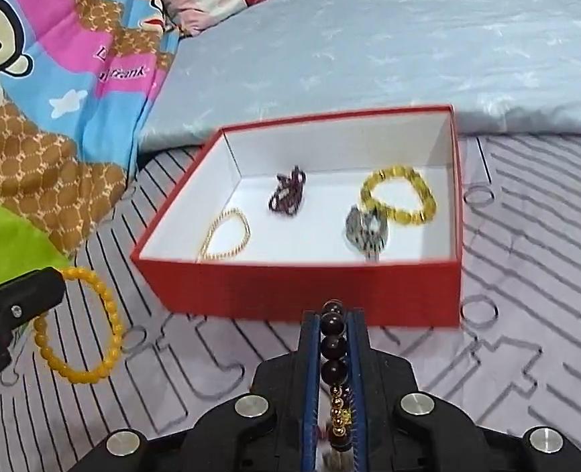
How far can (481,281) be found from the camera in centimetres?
26.7

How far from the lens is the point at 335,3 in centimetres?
77.5

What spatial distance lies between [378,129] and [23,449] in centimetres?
42.3

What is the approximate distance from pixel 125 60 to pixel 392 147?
538 millimetres

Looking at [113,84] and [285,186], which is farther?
[113,84]

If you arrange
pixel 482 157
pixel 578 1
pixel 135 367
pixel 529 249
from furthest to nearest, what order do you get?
pixel 578 1
pixel 482 157
pixel 135 367
pixel 529 249

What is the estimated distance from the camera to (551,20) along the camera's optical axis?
19.74 inches

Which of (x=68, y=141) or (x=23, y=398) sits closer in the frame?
(x=23, y=398)

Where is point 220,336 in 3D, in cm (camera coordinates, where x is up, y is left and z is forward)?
(-7.4, 5.3, 30.0)

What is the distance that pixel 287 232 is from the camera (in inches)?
14.16

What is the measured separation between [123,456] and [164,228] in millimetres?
281

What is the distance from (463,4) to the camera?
621mm

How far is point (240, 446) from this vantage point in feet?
0.212

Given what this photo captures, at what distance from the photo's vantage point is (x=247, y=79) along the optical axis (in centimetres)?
55.5

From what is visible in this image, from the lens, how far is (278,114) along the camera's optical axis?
0.452 m

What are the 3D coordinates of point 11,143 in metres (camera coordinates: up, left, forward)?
(0.116, 0.369, 0.446)

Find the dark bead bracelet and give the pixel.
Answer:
[334,356]

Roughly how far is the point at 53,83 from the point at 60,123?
0.311 ft
